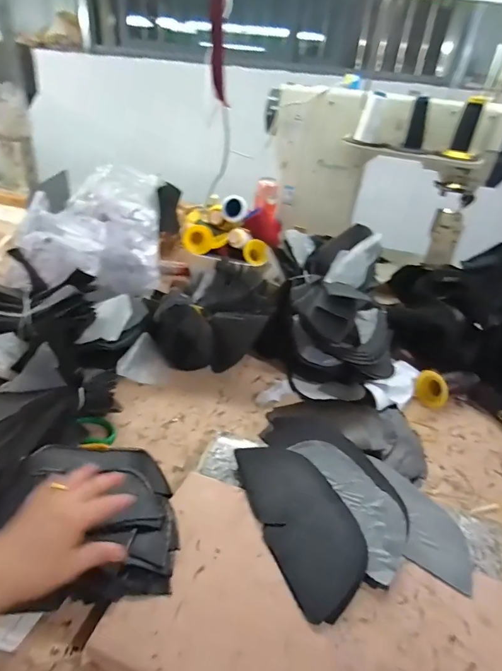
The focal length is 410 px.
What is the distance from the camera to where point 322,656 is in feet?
1.251

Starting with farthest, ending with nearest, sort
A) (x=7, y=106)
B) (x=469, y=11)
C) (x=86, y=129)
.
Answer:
1. (x=469, y=11)
2. (x=86, y=129)
3. (x=7, y=106)

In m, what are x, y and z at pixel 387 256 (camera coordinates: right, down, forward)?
(0.386, -0.223, 1.151)

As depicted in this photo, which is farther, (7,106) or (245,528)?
(7,106)

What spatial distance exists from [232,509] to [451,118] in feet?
3.006

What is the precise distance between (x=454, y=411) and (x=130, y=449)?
1.784 ft

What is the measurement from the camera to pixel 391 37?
1.902 metres

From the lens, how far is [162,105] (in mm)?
1520

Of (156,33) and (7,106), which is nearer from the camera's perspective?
(7,106)

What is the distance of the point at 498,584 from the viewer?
0.452 meters

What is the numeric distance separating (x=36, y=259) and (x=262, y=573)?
0.731 metres

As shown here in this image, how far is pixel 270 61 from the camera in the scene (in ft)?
6.926

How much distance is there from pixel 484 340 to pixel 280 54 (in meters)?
1.963

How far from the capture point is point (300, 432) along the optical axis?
0.596 metres

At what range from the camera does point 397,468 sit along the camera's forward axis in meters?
0.563

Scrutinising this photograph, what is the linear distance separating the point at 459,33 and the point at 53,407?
2270 millimetres

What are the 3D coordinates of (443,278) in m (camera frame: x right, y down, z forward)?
(0.396, -0.118, 0.836)

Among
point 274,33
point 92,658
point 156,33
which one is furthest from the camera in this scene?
point 156,33

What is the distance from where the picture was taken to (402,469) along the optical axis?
1.860 ft

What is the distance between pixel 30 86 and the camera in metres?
1.250

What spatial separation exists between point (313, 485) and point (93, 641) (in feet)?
0.915

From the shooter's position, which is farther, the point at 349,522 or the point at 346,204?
the point at 346,204

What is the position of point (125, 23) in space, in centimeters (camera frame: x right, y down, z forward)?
(-63.8, -158.9, 209.1)
